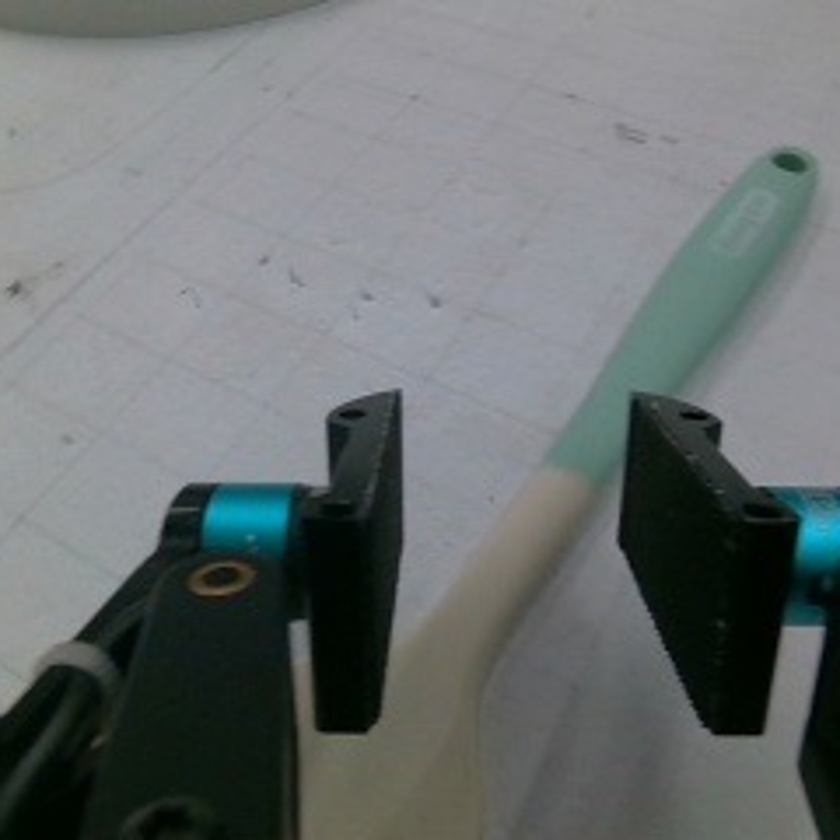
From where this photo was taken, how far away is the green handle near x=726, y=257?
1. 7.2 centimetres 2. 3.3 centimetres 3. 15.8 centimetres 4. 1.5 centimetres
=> 3. 15.8 centimetres
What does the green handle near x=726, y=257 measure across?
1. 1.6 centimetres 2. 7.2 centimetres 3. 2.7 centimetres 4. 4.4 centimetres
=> 1. 1.6 centimetres
